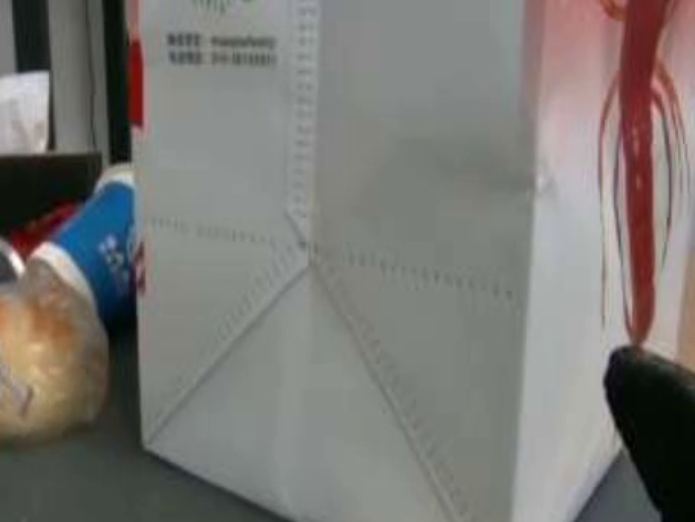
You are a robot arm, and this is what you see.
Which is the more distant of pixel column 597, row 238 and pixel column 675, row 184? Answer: Pixel column 675, row 184.
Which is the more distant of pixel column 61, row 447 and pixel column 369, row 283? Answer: Pixel column 61, row 447.
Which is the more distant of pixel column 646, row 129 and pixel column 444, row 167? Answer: Pixel column 646, row 129.
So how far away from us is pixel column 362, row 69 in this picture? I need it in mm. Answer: 262 millimeters.
